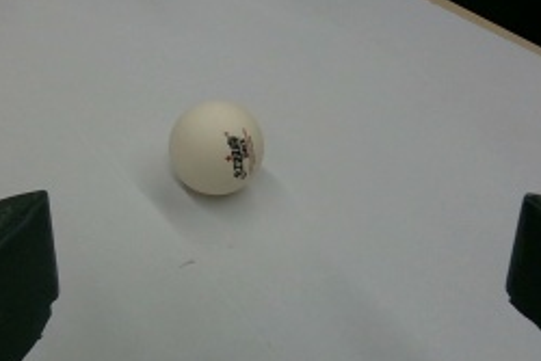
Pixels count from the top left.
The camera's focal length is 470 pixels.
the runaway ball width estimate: 1.5 inches
